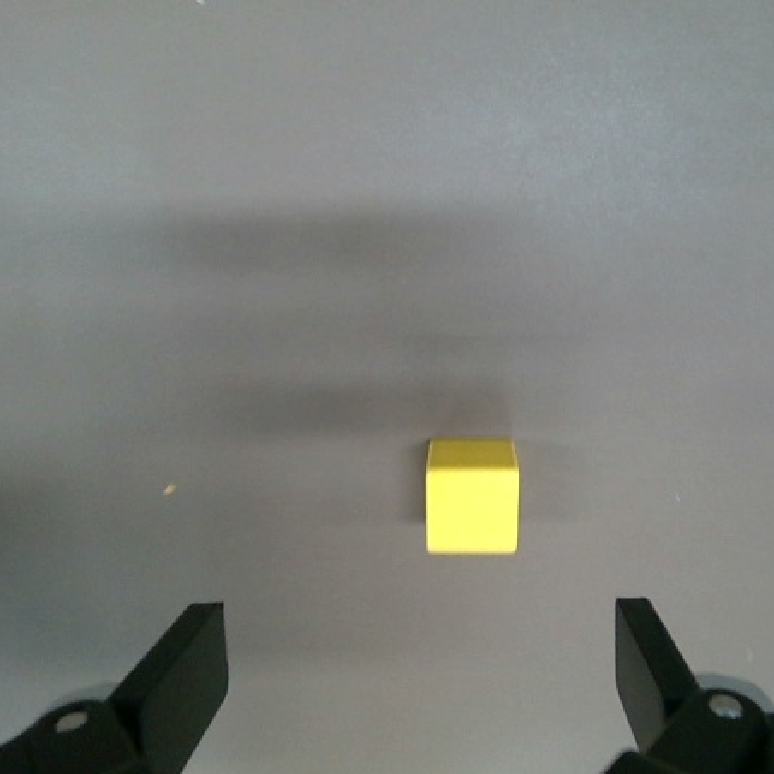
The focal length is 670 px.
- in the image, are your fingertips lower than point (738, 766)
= No.
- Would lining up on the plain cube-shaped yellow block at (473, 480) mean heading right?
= Yes.
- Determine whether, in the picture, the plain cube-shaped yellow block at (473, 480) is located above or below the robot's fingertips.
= Above.
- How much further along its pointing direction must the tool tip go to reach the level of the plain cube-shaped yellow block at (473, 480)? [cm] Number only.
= 19
